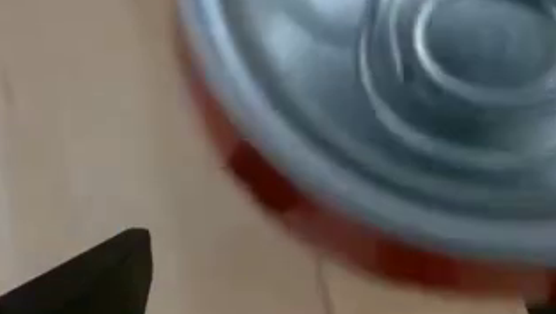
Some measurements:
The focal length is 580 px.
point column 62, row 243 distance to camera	17.0 cm.
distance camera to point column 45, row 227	17.1 cm.
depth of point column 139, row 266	9.9 cm.
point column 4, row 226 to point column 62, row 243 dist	2.0 cm.
